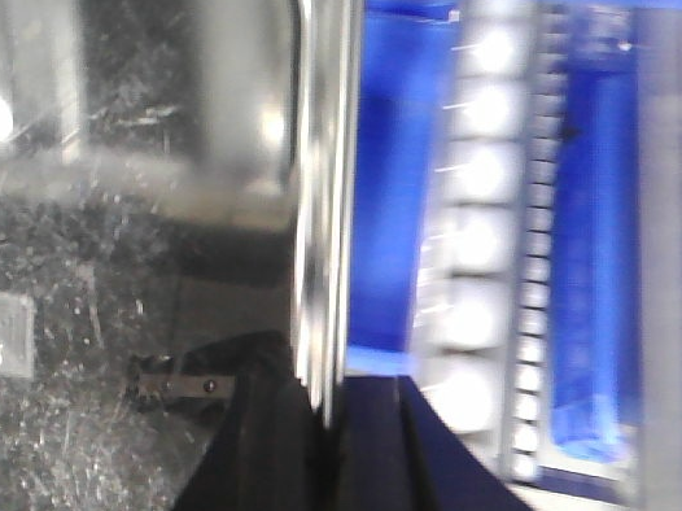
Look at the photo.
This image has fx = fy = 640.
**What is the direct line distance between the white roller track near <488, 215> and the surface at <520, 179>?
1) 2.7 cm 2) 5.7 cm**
1)

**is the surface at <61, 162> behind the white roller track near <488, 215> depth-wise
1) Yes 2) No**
2)

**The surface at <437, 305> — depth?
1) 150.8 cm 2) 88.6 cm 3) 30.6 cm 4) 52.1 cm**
3)

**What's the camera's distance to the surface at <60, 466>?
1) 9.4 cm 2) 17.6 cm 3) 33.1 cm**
2)

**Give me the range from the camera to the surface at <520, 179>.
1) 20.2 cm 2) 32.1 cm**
2)

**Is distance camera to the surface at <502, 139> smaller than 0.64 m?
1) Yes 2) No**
1)

